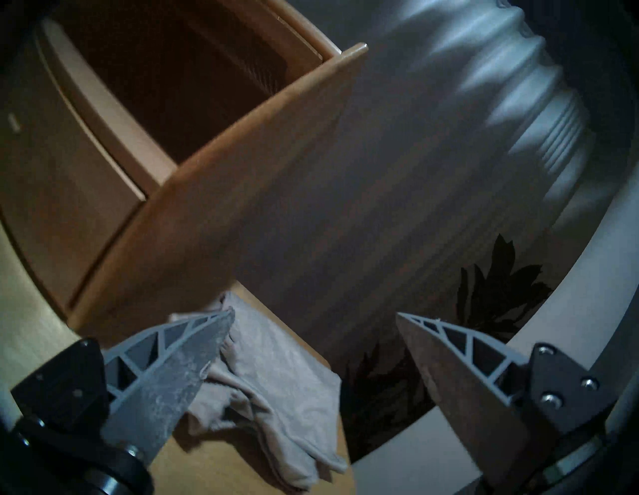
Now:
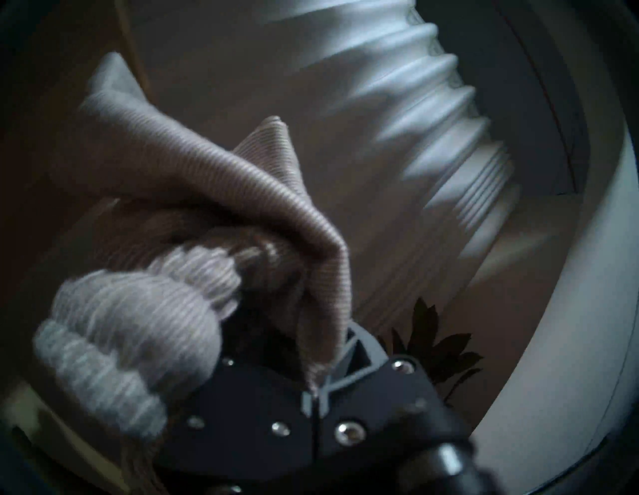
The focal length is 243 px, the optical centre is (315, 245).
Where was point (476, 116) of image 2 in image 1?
[550, 64]
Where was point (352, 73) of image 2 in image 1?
[430, 33]
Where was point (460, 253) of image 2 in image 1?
[544, 195]
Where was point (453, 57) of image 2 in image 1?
[519, 10]
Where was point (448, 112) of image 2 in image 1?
[522, 62]
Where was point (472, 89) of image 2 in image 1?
[542, 39]
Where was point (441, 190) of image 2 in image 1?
[524, 134]
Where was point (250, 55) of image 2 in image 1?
[340, 31]
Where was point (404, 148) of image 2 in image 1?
[486, 97]
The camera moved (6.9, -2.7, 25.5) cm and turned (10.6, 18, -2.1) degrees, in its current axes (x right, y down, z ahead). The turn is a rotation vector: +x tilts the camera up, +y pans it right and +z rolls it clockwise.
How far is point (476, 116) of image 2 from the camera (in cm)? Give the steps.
In image 1: (550, 64)
Lens distortion: too large to triangulate
Depth by eye: about 143.2 cm
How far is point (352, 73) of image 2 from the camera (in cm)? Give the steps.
In image 1: (430, 33)
Lens distortion: too large to triangulate
Depth by eye: about 104.6 cm
